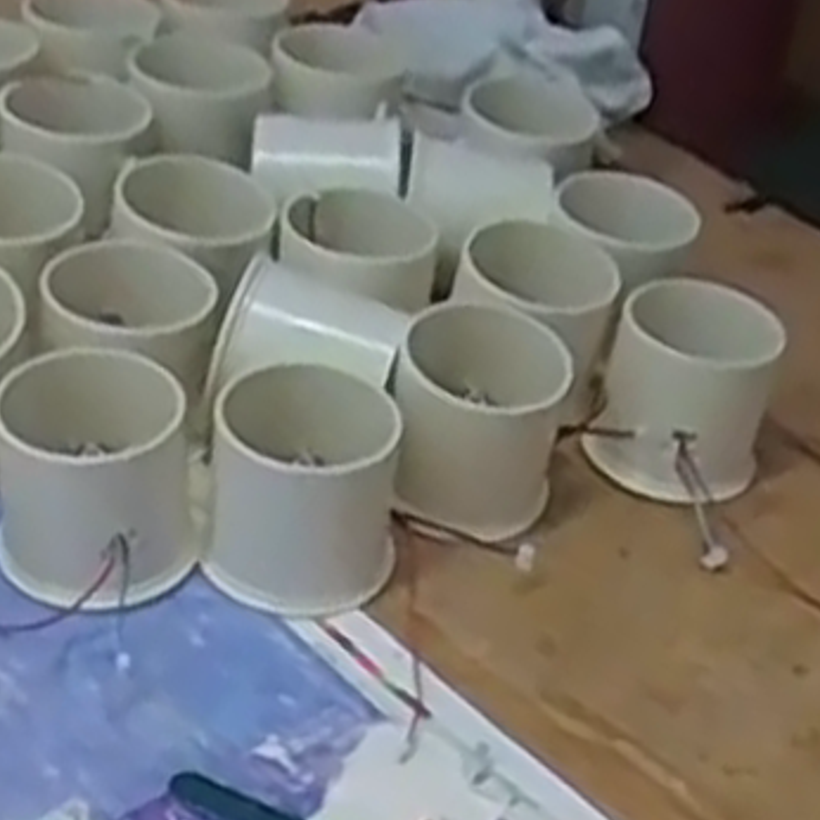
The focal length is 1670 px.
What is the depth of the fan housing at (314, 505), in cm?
47.1
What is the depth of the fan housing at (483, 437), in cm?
49.9
